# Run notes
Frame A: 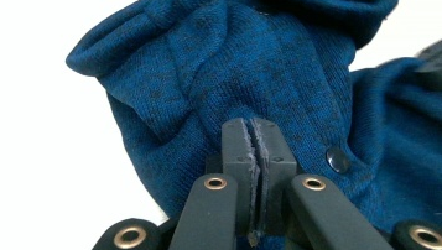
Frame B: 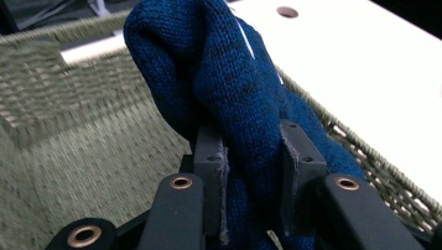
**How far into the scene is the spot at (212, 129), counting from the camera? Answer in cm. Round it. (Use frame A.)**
10

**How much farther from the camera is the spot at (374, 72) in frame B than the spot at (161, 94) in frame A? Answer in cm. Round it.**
38

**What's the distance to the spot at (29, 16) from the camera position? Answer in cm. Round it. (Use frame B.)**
154

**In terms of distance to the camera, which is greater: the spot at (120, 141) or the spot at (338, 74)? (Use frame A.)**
spot at (120, 141)

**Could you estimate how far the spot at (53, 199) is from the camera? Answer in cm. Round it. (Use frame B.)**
28

